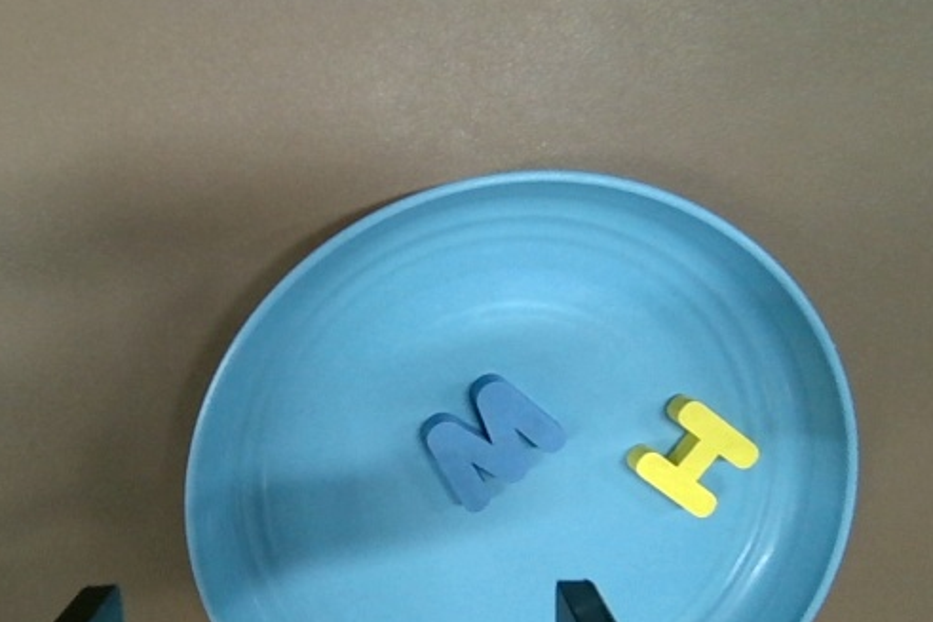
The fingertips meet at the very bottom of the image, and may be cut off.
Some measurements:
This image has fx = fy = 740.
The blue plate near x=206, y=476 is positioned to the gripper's left.
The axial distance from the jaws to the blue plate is 4.7 centimeters.
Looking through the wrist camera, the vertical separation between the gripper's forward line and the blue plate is 1.1 centimeters up.
